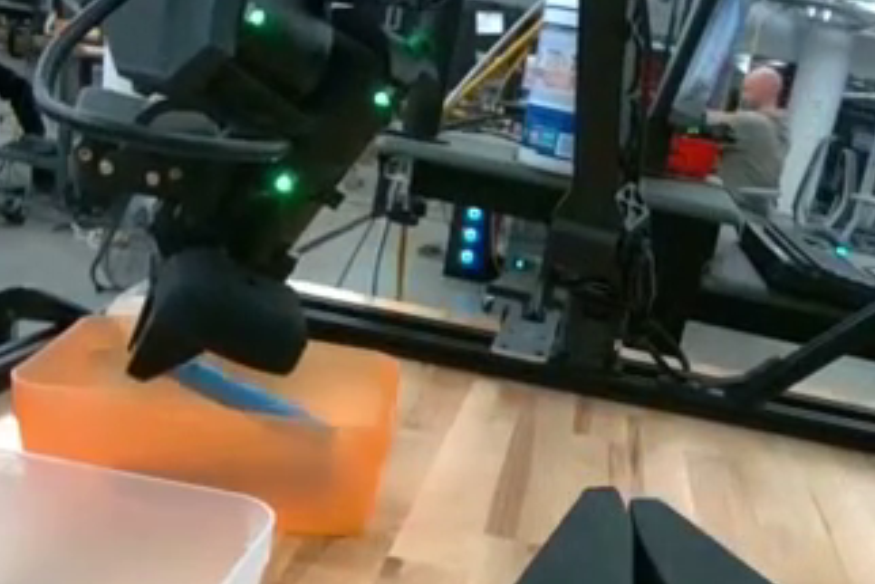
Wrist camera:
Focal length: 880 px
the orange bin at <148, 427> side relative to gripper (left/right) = left
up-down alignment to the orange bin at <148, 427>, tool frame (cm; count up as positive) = -11
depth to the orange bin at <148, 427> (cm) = 41
